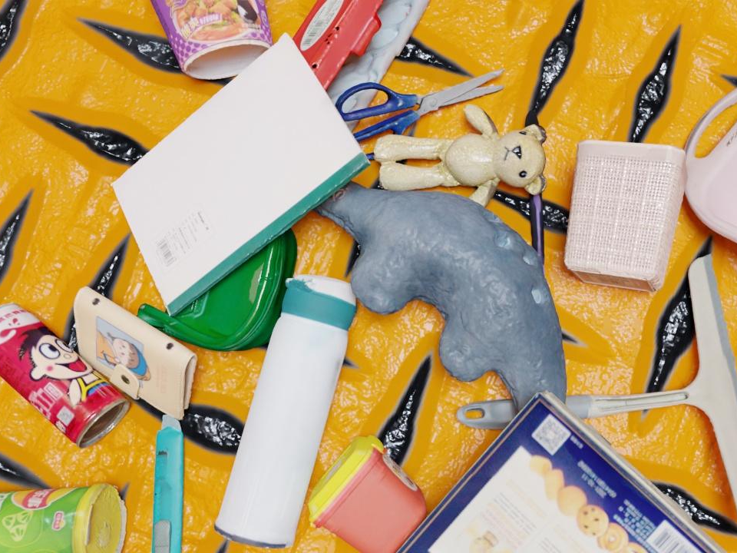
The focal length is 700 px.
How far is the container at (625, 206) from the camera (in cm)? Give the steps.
Opposite edges: (634, 142), (616, 286)
Physical size across the view ≈ 12.7 cm
Apparent size = √((634 − 616)² + (286 − 142)²) = 145 px
Distance = focal length × physical size ÷ apparent size = 700 × 12.7 ÷ 145 = 61.3 cm
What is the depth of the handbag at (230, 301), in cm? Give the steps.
Opposite edges: (137, 316), (294, 236)
Physical size across the view ≈ 15.3 cm
Apparent size = √((294 − 137)² + (316 − 236)²) = 176 px
Distance = focal length × physical size ÷ apparent size = 700 × 15.3 ÷ 176 = 60.9 cm
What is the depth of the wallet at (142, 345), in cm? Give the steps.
Opposite edges: (74, 317), (191, 389)
Physical size across the view ≈ 11.8 cm
Apparent size = √((191 − 74)² + (389 − 317)²) = 137 px
Distance = focal length × physical size ÷ apparent size = 700 × 11.8 ÷ 137 = 60.3 cm
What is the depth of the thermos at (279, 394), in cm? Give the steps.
Opposite edges: (327, 277), (251, 546)
Physical size across the view ≈ 23.8 cm
Apparent size = √((327 − 251)² + (546 − 277)²) = 280 px
Distance = focal length × physical size ÷ apparent size = 700 × 23.8 ÷ 280 = 59.5 cm
